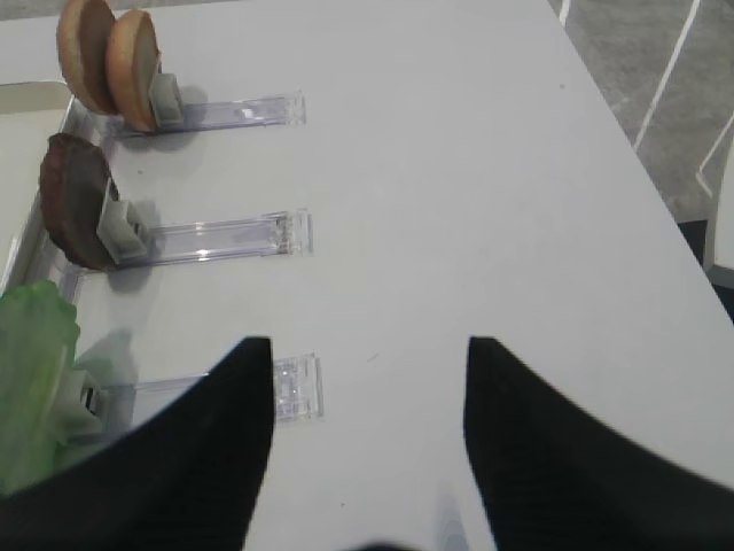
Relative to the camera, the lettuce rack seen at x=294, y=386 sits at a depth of 34.6 cm.
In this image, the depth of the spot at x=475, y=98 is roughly 51.6 cm.
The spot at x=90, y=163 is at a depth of 37.4 cm.
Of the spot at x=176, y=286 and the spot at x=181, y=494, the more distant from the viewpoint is the spot at x=176, y=286.
